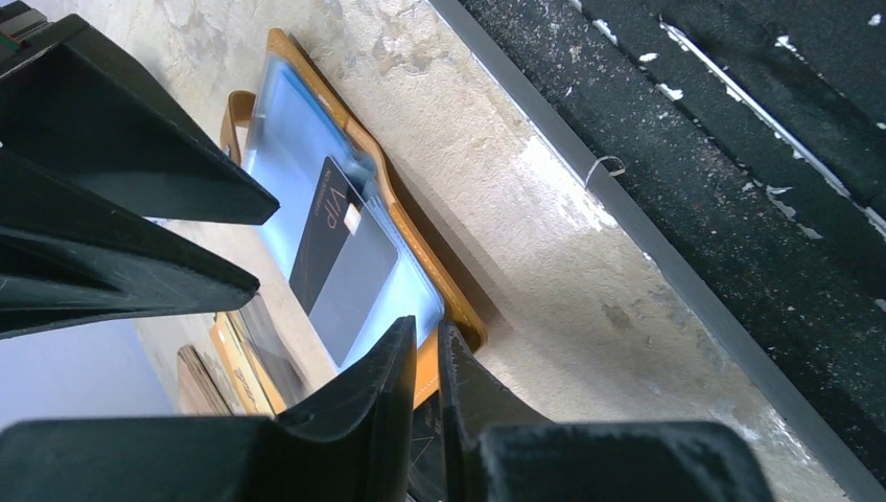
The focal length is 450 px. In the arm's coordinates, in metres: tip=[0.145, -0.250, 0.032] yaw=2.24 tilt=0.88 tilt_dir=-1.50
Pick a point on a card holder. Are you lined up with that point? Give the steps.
Card holder: at (360, 161)
Going straight down, the gripper lands at: (471, 305)
Offset right in the image ≈ -0.049 m
Offset up in the image ≈ 0.046 m
Image right, in the arm's axes = (cos(yaw), sin(yaw)) = (cos(2.24), sin(2.24)) = (-0.620, 0.784)
Image up, in the arm's axes = (-sin(yaw), cos(yaw)) = (-0.784, -0.620)
Move = offset right * image right + offset up * image up = -0.049 * (-0.620, 0.784) + 0.046 * (-0.784, -0.620) = (-0.006, -0.067) m
Goal = tip + move = (0.145, -0.250) + (-0.006, -0.067) = (0.139, -0.317) m
Length of the move = sqrt((-0.006)^2 + (-0.067)^2) = 0.067 m
Lined up (within 0.02 m)? 0.067 >= 0.02, so no
